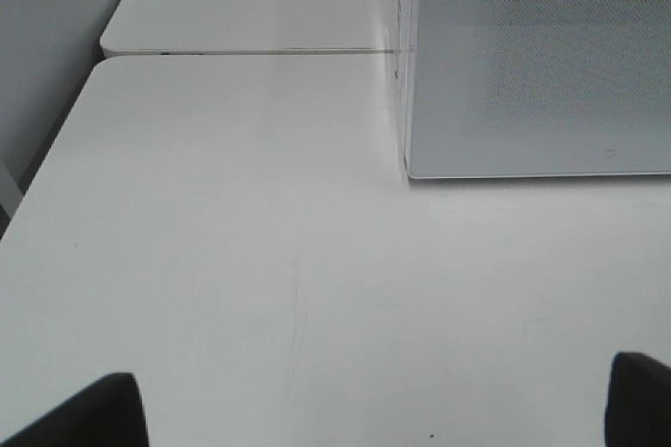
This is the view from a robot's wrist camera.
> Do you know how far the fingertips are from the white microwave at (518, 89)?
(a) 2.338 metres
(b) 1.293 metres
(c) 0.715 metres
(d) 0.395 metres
d
